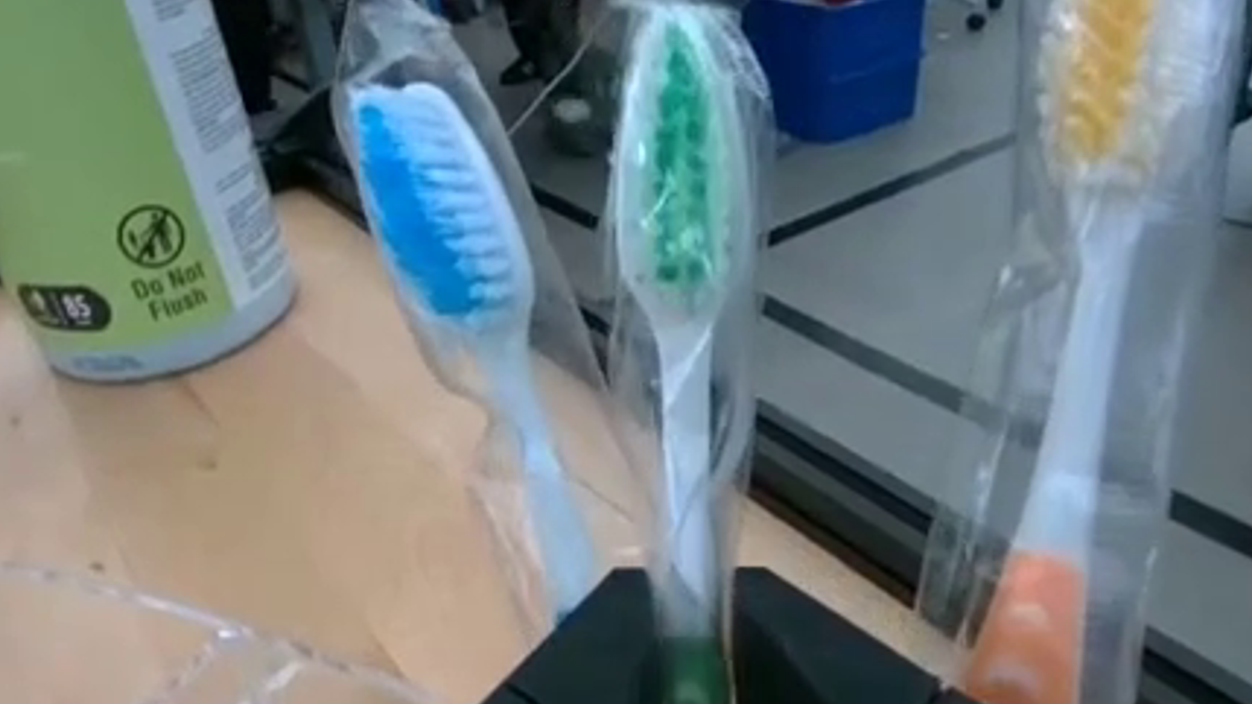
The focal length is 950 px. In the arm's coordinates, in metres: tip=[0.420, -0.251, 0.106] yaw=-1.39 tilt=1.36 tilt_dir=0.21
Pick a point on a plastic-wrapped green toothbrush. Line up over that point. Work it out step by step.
Plastic-wrapped green toothbrush: pixel (675, 264)
Going straight down, the gripper lands at: (688, 602)
Gap right in the picture ≈ 0.002 m
Gap up in the picture ≈ 0.014 m
Picture right, in the arm's axes = (cos(yaw), sin(yaw)) = (cos(-1.39), sin(-1.39)) = (0.180, -0.984)
Picture up, in the arm's axes = (-sin(yaw), cos(yaw)) = (0.984, 0.180)
Move = gap right × picture right + gap up × picture up = 0.002 × (0.180, -0.984) + 0.014 × (0.984, 0.180) = (0.014, 0.001) m
Goal = tip + move = (0.420, -0.251) + (0.014, 0.001) = (0.434, -0.250) m
Length of the move = √(0.014² + 0.001²) = 0.014 m
Lined up before moving (within 0.02 m)? 0.014 < 0.02, so yes
